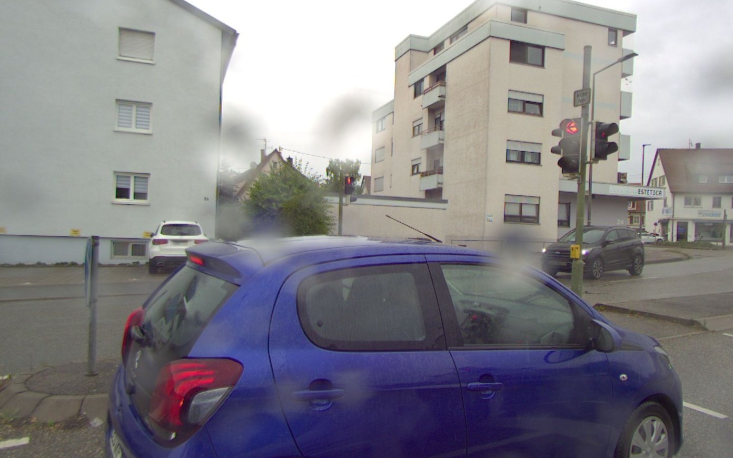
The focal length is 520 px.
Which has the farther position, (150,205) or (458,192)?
(458,192)

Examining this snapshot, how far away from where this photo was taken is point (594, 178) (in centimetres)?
3251

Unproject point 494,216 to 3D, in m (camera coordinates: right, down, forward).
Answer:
(7.27, -0.66, 29.67)

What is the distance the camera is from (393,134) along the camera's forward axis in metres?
41.7

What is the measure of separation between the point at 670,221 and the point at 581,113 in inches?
2788

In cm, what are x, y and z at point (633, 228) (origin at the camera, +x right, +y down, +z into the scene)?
(3543, -6, 6955)

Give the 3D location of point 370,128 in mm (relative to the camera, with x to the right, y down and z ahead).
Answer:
(373, -9755, 52305)

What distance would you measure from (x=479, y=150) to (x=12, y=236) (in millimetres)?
22736

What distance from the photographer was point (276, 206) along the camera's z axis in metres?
17.6

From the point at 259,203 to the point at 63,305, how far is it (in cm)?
819

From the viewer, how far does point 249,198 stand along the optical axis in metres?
17.9

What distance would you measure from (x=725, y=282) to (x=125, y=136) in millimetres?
19998

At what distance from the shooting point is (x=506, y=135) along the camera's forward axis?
29.9 m

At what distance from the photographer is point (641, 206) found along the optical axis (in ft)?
257

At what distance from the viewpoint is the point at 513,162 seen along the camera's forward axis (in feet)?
98.7

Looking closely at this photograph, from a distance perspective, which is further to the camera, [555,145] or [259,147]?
[259,147]

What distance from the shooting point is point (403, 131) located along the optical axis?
3975 centimetres

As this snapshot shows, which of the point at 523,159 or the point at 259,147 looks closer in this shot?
the point at 523,159

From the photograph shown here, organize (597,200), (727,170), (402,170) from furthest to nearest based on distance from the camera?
(727,170) > (402,170) > (597,200)

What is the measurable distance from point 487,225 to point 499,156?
3.87 meters

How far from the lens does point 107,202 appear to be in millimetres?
19311

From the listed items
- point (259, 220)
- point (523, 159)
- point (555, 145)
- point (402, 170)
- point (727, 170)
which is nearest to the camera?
point (555, 145)

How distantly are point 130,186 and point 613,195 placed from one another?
29.7 metres
